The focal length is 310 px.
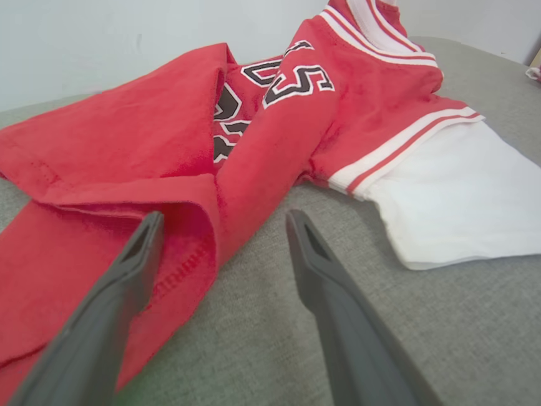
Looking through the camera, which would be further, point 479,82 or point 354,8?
point 479,82

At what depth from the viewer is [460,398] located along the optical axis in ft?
0.383

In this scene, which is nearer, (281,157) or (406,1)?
(281,157)

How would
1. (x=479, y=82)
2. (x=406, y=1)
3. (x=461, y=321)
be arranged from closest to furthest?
1. (x=461, y=321)
2. (x=479, y=82)
3. (x=406, y=1)

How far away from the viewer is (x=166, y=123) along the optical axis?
16.5 cm

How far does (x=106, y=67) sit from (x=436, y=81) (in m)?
0.401

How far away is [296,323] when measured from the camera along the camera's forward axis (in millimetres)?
123

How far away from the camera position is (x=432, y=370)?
0.121 metres

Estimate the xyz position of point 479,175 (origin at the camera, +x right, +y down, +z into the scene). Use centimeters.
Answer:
(12.9, -1.7, 20.8)

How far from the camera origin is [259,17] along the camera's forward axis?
0.494 meters

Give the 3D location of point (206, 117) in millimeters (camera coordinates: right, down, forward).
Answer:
(-36, -49, 170)

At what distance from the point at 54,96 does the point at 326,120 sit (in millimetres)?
394

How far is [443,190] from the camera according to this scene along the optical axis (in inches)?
7.55

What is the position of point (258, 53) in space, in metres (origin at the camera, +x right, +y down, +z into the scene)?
(-0.022, -0.257, 0.530)

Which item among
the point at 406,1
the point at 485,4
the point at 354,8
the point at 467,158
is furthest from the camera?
the point at 485,4

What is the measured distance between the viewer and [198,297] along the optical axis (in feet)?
0.374

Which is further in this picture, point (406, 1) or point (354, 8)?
point (406, 1)

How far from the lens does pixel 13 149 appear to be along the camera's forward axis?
13.9cm

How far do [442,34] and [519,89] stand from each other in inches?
20.47

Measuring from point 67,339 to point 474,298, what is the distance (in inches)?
6.33

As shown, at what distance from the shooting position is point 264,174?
0.487 feet

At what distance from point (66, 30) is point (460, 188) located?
0.454 meters

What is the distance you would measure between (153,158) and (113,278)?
0.289 feet
